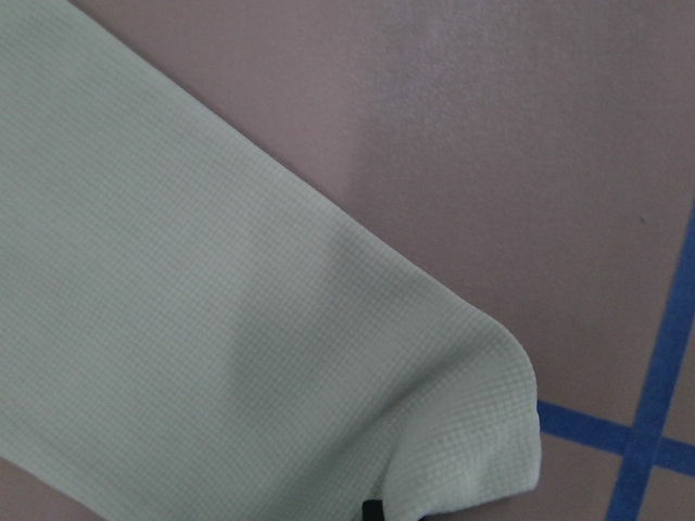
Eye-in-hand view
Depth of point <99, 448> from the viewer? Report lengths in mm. ~169 mm
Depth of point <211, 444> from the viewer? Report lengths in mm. ~168 mm
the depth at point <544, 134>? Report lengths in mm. ~169 mm
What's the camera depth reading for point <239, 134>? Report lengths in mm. ~171 mm
